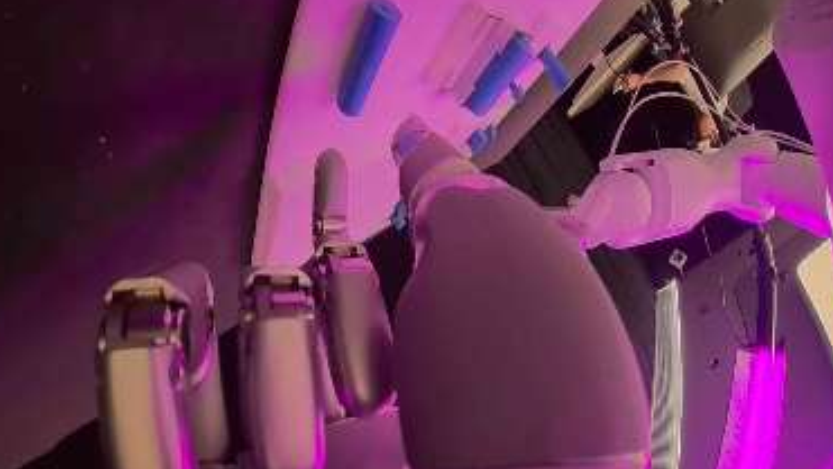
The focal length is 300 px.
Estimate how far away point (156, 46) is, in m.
0.074
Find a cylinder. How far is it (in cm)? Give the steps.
Location: (369, 57)
Edge pixels: (343, 110), (388, 3)
Apparent size = √((388 − 343)² + (110 − 3)²) = 116 px
Actual size ≈ 4.8 cm
Depth = focal length × actual size / apparent size = 300 × 4.8 / 116 = 12.4 cm
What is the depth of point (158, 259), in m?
0.150
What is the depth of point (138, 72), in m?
0.075
